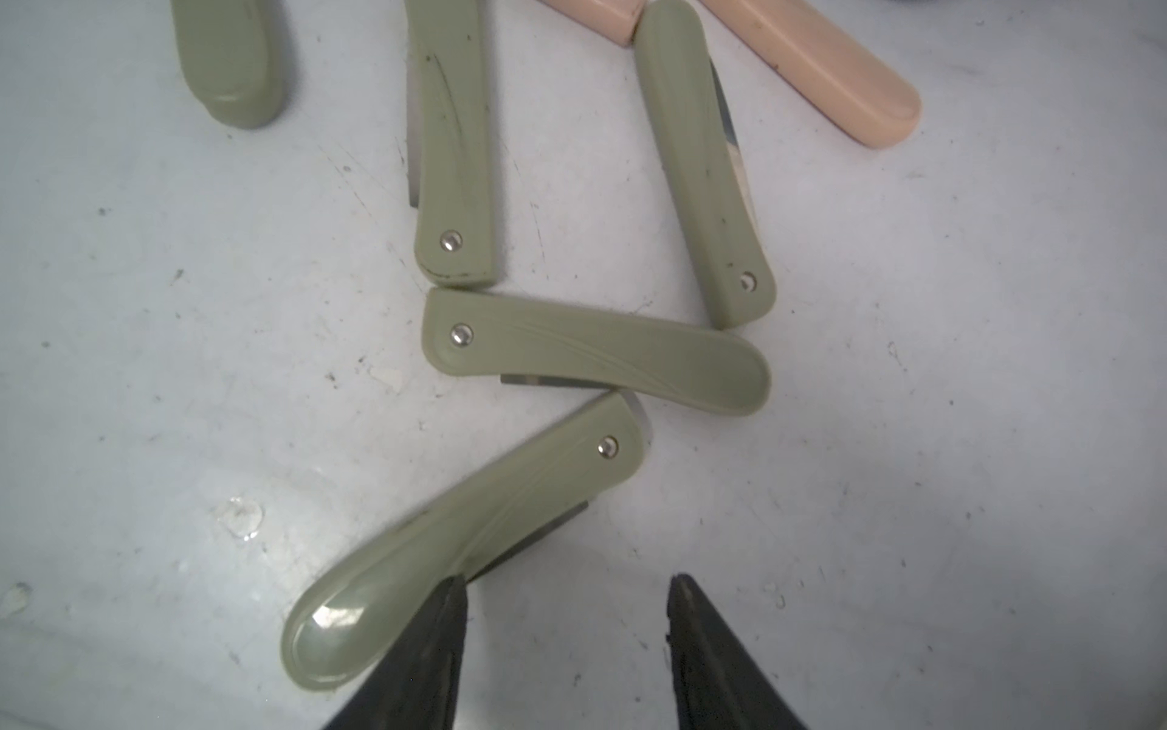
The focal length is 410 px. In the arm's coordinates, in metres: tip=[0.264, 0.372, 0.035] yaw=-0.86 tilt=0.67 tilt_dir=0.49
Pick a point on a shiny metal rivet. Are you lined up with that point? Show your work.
Shiny metal rivet: pixel (464, 336)
Where the gripper would land if lowered vertically: (559, 575)
Error right in the image ≈ -0.029 m
Error up in the image ≈ 0.059 m
Image right, in the arm's axes = (cos(yaw), sin(yaw)) = (cos(-0.86), sin(-0.86)) = (0.652, -0.758)
Image up, in the arm's axes = (-sin(yaw), cos(yaw)) = (0.758, 0.652)
Move = error right × image right + error up × image up = -0.029 × (0.652, -0.758) + 0.059 × (0.758, 0.652) = (0.026, 0.060) m
Goal = tip + move = (0.264, 0.372) + (0.026, 0.060) = (0.290, 0.432) m
Distance to move = √(0.026² + 0.060²) = 0.065 m
Lined up (within 0.02 m)? 0.065 ≥ 0.02, so no
